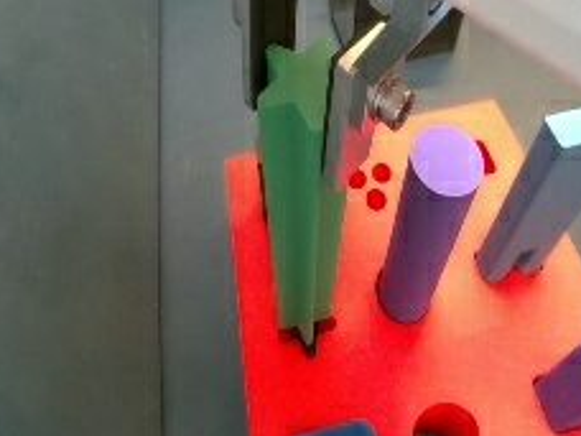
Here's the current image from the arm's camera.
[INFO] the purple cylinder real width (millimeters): 30
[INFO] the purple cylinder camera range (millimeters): 191
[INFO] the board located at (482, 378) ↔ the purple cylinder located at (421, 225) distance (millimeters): 98
